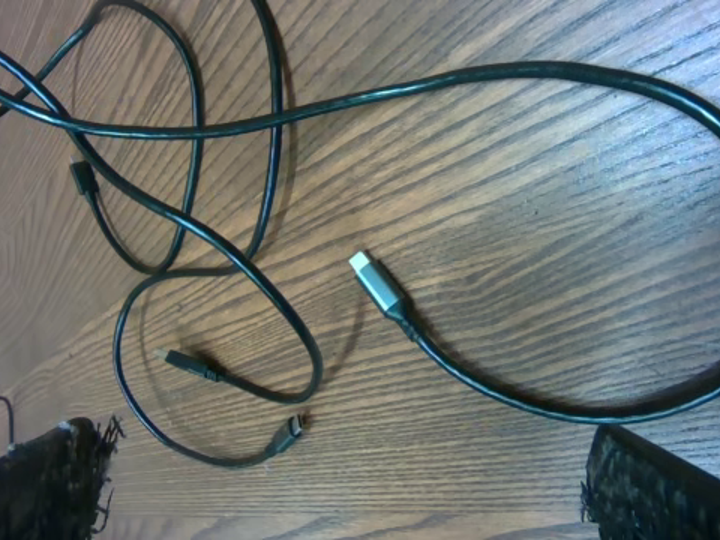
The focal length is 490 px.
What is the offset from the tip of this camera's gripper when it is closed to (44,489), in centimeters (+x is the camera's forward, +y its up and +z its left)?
(-2.1, 0.1, 4.7)

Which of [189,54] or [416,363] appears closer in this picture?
[416,363]

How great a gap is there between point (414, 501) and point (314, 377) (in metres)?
0.071

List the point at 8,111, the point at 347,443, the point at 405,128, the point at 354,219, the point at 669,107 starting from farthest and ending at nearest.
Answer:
the point at 8,111 > the point at 347,443 > the point at 354,219 > the point at 405,128 > the point at 669,107

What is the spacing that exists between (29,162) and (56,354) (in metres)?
0.175

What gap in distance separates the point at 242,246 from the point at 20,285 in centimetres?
35.0

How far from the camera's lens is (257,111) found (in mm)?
230

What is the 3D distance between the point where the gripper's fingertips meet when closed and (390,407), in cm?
12.5

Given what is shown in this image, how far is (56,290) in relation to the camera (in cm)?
41.9

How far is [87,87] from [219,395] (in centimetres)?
22.3

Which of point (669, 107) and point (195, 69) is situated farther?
point (195, 69)

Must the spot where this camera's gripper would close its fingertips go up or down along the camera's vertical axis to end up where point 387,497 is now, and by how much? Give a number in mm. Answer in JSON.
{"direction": "down", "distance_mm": 72}

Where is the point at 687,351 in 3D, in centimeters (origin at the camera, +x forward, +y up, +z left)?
(14.3, -2.4, -9.6)

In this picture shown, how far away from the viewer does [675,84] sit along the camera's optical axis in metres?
0.131

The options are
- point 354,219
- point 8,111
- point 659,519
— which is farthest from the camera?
point 8,111

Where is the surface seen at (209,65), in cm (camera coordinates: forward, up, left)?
(24.5, 10.4, 7.7)

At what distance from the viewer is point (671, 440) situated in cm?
15.1

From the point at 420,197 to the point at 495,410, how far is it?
0.086 meters

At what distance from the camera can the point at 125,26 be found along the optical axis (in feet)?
0.928

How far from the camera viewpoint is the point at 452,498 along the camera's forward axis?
0.673ft

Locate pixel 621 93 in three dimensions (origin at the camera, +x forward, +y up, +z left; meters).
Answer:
(0.141, 0.051, -0.076)

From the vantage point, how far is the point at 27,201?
42.2cm

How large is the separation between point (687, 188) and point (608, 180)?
0.067 feet

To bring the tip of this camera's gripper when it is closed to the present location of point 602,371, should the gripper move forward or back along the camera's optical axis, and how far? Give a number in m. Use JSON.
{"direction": "forward", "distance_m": 0.064}

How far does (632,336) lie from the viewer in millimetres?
152

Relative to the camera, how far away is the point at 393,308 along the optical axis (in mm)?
195
